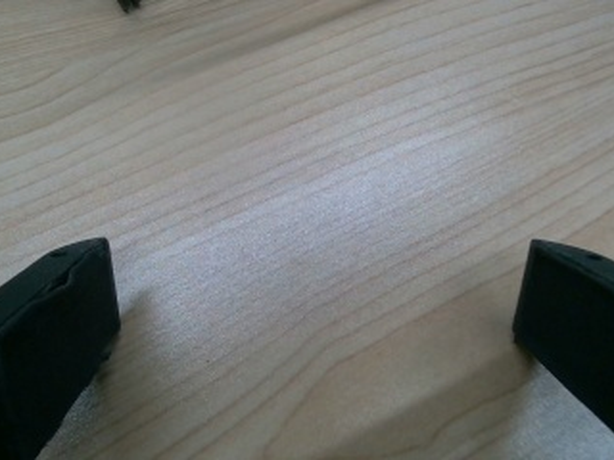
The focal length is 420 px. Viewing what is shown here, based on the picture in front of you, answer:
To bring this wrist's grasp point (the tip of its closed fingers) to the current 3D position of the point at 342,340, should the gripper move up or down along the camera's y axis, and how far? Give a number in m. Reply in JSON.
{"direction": "down", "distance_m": 0.018}

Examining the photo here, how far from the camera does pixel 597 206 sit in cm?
11.9

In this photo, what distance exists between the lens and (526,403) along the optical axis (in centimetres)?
9.4

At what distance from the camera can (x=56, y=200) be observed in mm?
107

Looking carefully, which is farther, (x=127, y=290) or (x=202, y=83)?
(x=202, y=83)

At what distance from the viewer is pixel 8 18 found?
0.138 m

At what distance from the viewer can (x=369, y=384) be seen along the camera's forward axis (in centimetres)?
9.3

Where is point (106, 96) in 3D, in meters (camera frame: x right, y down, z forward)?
(-0.062, -0.042, 0.125)

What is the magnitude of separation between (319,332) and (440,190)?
0.052 meters

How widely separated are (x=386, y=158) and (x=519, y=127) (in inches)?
1.69

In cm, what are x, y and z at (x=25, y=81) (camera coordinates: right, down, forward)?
(-9.0, -4.8, 12.5)

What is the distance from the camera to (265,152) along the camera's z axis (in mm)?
119

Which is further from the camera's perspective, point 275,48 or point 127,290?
point 275,48

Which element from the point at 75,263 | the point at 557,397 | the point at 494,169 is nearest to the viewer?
the point at 75,263

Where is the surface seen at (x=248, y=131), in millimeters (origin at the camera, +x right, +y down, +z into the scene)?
(-17, -29, 122)

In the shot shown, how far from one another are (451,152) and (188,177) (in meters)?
0.075

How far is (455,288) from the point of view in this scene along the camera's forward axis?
0.345 feet

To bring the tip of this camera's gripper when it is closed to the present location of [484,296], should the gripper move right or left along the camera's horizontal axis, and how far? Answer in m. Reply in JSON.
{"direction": "right", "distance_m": 0.043}

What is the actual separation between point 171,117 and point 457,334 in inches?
3.86

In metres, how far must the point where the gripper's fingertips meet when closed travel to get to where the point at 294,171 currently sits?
0.024

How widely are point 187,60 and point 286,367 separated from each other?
10.2cm

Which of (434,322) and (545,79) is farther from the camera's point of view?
(545,79)

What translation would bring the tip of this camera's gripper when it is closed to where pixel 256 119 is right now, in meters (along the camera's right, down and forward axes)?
(-0.015, -0.041, 0.010)

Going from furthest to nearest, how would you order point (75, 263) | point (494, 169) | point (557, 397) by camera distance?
point (494, 169) > point (557, 397) > point (75, 263)

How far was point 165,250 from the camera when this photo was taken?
10.3cm

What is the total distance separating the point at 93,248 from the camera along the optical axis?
7.7 cm

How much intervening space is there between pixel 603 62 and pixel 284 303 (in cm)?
13.4
